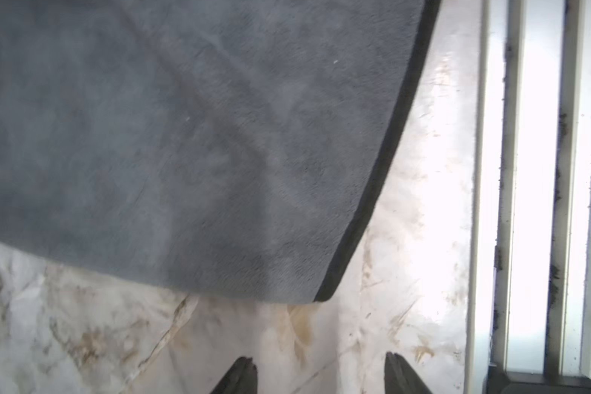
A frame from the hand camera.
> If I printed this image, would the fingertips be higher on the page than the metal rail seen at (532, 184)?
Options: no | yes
no
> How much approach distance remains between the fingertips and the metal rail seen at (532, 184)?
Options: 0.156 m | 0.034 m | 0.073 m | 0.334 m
0.073 m
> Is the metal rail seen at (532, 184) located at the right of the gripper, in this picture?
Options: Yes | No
Yes
